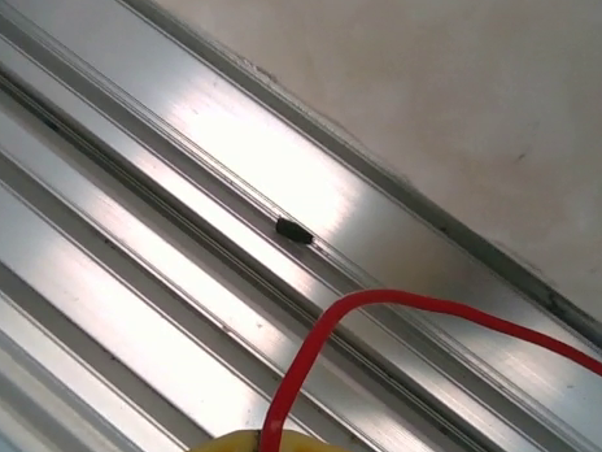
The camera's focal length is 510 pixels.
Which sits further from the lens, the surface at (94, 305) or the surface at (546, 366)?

The surface at (94, 305).

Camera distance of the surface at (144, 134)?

13.4 cm.

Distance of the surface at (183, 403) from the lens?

13.8 cm.

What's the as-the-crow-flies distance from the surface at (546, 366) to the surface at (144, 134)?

11.4 cm.

